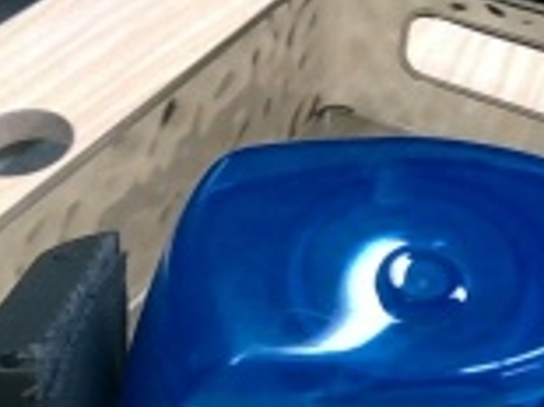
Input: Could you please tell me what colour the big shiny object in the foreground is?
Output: The big shiny object is a deep blue.
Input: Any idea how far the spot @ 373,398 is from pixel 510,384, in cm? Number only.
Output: 1.3
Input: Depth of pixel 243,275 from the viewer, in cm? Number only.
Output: 7.6
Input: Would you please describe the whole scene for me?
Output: A glossy, rounded object fills much of the foreground, with bright reflections and a small circular feature on its surface. Behind it are the speckled, wood-like sides of a box with an elongated cut-out, and a pale wooden piece with a round hole is at the upper left. A dark gripper finger is visible at the lower left.
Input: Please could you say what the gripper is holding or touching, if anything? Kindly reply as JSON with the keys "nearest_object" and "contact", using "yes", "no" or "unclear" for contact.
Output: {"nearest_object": "glossy blue rounded object", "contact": "unclear"}
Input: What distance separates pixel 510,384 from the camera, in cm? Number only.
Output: 6.9
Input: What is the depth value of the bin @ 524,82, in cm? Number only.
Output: 38.9
